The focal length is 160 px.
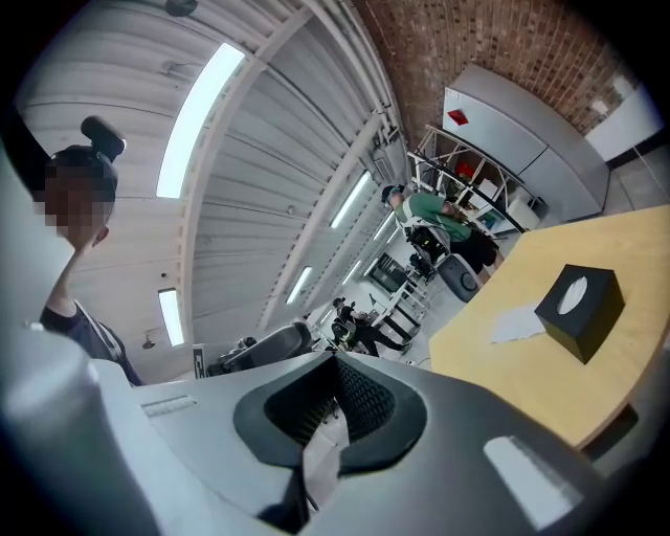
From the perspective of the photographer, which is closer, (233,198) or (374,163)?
(233,198)

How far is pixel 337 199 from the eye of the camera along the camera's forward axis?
307.6 centimetres

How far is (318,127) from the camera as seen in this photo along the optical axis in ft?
5.464

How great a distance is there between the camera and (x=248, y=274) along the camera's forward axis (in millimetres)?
2652

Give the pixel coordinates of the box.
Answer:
[579,311]

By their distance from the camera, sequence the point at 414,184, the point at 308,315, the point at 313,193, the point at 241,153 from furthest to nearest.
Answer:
the point at 308,315 > the point at 414,184 > the point at 313,193 > the point at 241,153

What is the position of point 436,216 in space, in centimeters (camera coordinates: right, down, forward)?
(84.0, -46.0, 113.5)

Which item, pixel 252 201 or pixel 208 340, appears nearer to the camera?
pixel 252 201

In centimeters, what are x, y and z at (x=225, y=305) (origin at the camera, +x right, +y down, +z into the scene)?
(-204.9, 62.7, 264.2)

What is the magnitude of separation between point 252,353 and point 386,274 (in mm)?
4986

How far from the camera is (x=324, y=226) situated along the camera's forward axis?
3.376 meters

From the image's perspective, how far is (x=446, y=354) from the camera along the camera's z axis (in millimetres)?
430

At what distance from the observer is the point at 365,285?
16.372ft

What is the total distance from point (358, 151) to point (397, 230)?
10.096 feet

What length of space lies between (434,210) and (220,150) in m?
2.054

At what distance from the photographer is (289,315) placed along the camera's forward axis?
15.292ft

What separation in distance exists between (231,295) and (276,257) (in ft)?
3.673

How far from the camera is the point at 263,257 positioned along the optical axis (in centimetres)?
265.9
